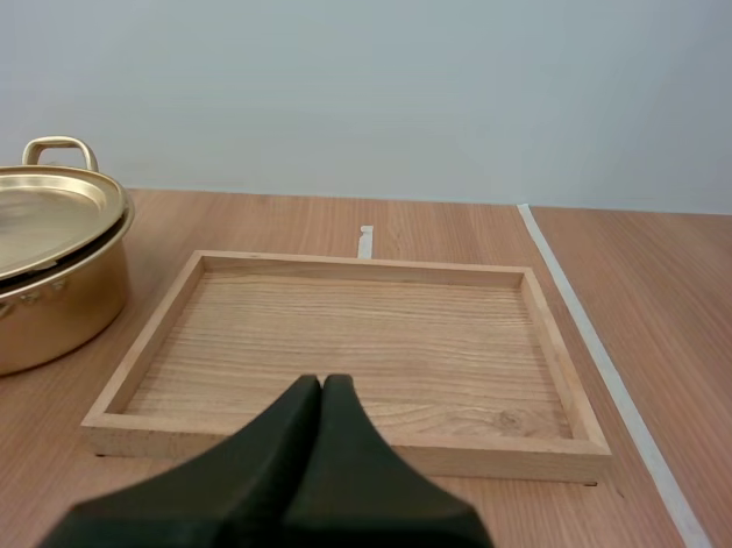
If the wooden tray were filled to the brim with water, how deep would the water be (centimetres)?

1.6 centimeters

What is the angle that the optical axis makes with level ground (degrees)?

36 deg

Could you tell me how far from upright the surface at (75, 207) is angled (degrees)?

79 deg

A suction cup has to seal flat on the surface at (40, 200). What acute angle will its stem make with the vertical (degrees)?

13 deg

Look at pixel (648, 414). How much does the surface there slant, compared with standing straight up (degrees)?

90 deg

